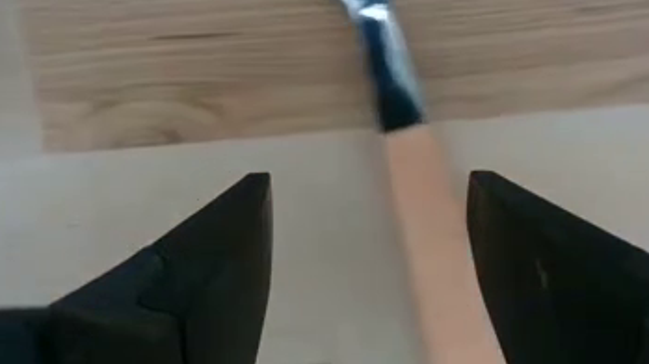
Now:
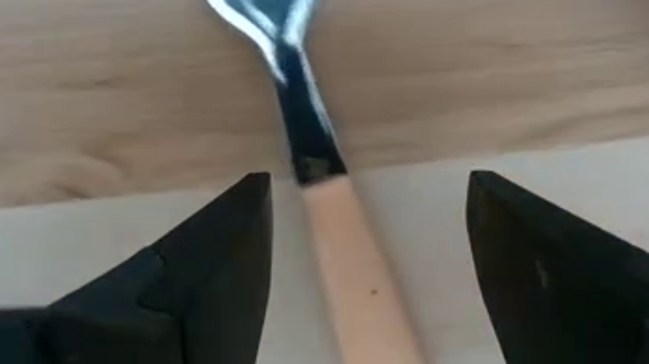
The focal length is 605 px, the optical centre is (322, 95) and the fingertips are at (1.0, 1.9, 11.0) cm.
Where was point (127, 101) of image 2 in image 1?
[221, 53]
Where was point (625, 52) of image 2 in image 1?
out of view
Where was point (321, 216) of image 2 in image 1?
[402, 165]
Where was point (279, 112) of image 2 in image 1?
[363, 66]
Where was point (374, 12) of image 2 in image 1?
out of view
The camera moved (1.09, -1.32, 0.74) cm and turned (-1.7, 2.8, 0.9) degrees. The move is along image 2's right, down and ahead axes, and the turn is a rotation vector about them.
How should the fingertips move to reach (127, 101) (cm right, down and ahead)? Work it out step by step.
In image 1: (221, 53)
Lens distortion: small
Corrected for the turn = (221, 53) rotated by (1.7, -2.8, -0.9) degrees = (189, 36)
Disparity in y = 36 − 101 = -65 px
Pixels from centre = 36 − 95 = -59 px
Depth = (focal length × move down − pixels from centre × move ahead) ÷ disparity = (605 × (-1.32) − (-59) × 0.74) ÷ (-65) = (-798.6 − (-43.66)) ÷ (-65) = -754.94 ÷ (-65) = 11.6 cm
Right of the camera = (x − centre x) × depth ÷ focal length = (127 − 322) × 11.6 ÷ 605 = -3.7 cm
Down from the camera = (y − centre y) × depth ÷ focal length = (101 − 95) × 11.6 ÷ 605 = 0.1 cm
From the fingertips = (right, down, depth) − fingertips = (-3.7, 0.1, 11.6) − (1.0, 1.9, 11.0) = (-4.7, -1.8, 0.6) cm
Between the fingers? maybe
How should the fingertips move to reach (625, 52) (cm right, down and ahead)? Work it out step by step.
In image 1: out of view, so can't triangulate
Depth by eye ≈ 12.2 cm
Right of the camera = (x − centre x) × depth ÷ focal length = (625 − 322) × 12.2 ÷ 605 = 6.1 cm
Down from the camera = (y − centre y) × depth ÷ focal length = (52 − 95) × 12.2 ÷ 605 = -0.9 cm
From the fingertips = (right, down, depth) − fingertips = (6.1, -0.9, 12.2) − (1.0, 1.9, 11.0) = (5.1, -2.8, 1.2) cm
Between the fingers? no
